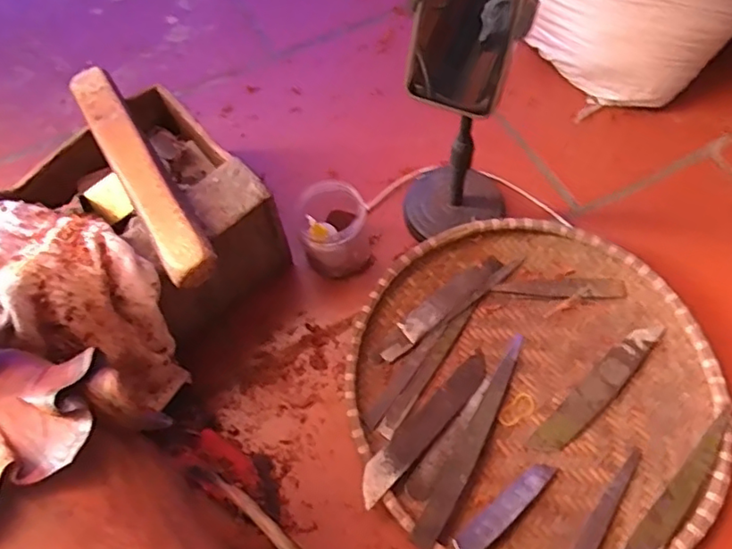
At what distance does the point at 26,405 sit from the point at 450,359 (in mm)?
372

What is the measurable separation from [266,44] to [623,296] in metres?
0.576

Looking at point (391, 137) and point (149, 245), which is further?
point (391, 137)

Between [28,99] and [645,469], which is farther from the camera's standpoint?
[28,99]

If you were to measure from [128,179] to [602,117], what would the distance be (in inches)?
22.01

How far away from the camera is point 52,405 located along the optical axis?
357 millimetres

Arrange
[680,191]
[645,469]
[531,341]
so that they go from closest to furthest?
[645,469], [531,341], [680,191]

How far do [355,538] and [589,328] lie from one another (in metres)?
0.305

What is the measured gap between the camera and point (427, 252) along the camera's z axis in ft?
2.020

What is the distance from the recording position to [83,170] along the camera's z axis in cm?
60.7

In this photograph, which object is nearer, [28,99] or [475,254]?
[475,254]

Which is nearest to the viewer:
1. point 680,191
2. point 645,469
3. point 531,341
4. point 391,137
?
point 645,469

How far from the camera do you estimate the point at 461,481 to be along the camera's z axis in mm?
517

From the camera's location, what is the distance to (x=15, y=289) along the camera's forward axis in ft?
1.473

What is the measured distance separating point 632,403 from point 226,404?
389mm

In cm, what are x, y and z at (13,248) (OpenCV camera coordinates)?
(-29.7, -2.2, 49.1)

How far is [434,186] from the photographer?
2.225 feet

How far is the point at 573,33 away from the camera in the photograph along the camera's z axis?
0.697 meters

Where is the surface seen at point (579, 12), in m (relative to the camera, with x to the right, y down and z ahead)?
(0.248, -0.305, 0.678)

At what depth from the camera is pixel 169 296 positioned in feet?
1.889

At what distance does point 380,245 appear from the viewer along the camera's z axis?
657mm

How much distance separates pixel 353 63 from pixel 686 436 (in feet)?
1.909

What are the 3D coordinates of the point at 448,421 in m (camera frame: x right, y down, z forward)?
(0.077, 0.137, 0.555)
